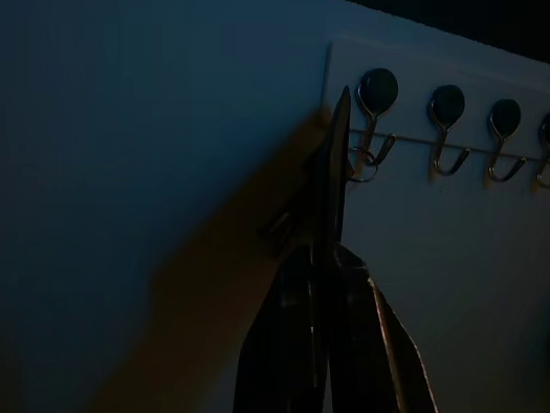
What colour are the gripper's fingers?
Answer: The gripper's fingers are black.
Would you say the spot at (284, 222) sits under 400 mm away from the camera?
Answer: Yes.
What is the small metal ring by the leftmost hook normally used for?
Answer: Holding keys together
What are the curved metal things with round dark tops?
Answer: They are wall hooks.
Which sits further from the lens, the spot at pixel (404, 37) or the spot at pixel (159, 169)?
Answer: The spot at pixel (404, 37).
